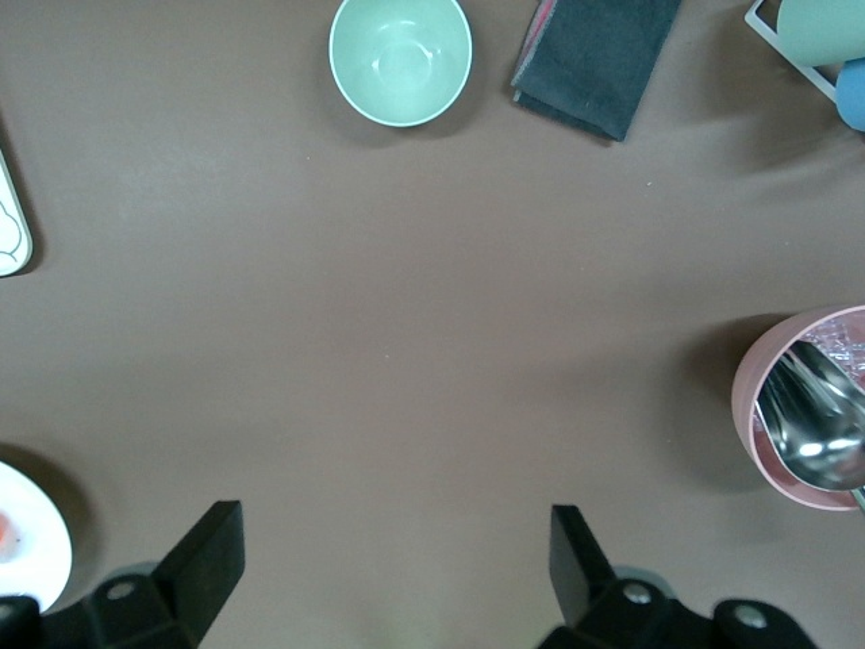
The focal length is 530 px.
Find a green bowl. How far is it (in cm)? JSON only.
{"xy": [400, 53], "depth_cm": 47.6}
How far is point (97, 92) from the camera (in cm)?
49.5
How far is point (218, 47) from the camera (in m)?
0.486
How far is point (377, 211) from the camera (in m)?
0.519
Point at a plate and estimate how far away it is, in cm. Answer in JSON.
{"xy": [34, 533], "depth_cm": 59.1}
